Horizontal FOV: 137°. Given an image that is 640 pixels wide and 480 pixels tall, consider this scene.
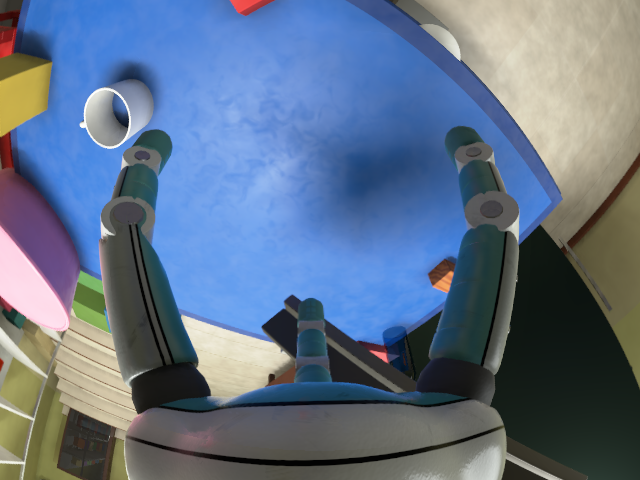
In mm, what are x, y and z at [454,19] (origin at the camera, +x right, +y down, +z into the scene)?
(552, -905, 738)

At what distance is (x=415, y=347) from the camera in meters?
1.630

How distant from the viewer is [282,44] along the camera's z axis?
0.944 ft

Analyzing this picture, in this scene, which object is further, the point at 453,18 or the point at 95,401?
the point at 95,401

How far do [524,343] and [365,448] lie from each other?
57.87 inches

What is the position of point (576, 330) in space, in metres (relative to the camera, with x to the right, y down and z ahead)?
(1.146, 0.404, 0.757)

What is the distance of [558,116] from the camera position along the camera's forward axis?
3.161 feet

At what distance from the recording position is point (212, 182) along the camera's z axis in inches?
16.61

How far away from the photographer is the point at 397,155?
1.325 ft

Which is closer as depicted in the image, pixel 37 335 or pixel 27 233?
pixel 27 233

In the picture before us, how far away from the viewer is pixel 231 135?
0.371 m

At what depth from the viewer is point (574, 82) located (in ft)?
2.659

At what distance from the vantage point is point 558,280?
93.1cm

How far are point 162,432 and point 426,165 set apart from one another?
0.464m

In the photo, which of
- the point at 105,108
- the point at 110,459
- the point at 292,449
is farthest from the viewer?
the point at 110,459

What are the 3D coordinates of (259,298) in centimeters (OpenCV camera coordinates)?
(-14.8, 14.3, 63.3)

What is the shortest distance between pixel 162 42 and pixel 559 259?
5.321 feet

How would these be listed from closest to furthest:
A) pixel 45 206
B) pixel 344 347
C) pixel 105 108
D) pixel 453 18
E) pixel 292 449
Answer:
pixel 292 449 < pixel 344 347 < pixel 105 108 < pixel 45 206 < pixel 453 18

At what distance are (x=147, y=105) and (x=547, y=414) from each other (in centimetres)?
164.6

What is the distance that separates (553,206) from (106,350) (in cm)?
356.1

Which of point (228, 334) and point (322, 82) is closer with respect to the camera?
point (322, 82)

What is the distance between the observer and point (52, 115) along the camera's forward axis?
28.5 centimetres

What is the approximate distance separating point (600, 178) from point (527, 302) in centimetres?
134.7
